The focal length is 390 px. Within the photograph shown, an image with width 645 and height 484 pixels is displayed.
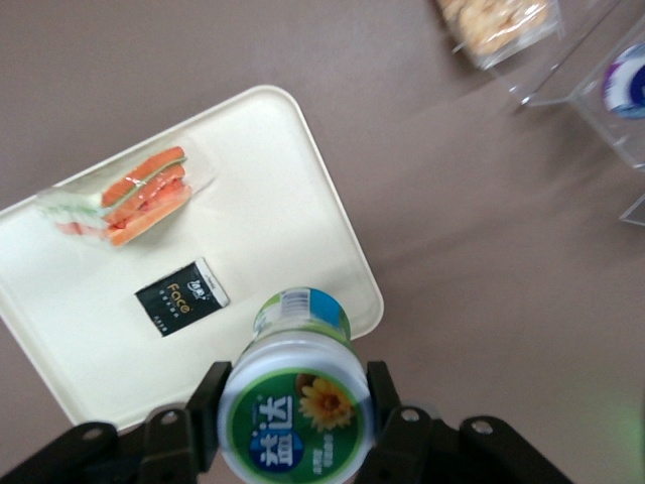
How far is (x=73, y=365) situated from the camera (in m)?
0.432

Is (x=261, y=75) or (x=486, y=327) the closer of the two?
(x=261, y=75)

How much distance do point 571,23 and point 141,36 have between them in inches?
15.41

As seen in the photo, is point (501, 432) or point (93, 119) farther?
point (93, 119)

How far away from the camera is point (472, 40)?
0.305 m

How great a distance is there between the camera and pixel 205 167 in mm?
379

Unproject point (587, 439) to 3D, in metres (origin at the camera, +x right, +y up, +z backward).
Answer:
(0.297, -0.225, -0.439)

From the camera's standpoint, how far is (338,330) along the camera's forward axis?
0.560 feet

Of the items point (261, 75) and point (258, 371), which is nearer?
point (258, 371)

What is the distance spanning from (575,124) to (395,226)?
194mm

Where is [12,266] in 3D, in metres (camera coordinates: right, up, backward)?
(-0.332, -0.025, -0.407)

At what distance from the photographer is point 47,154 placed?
381mm

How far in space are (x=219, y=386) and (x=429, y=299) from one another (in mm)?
313

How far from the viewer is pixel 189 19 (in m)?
0.351

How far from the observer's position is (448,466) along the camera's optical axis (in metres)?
0.094

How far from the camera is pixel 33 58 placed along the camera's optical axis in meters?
0.362

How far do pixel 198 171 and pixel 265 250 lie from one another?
102mm

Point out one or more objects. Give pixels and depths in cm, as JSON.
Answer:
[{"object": "green gum", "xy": [295, 409], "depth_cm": 12.9}]
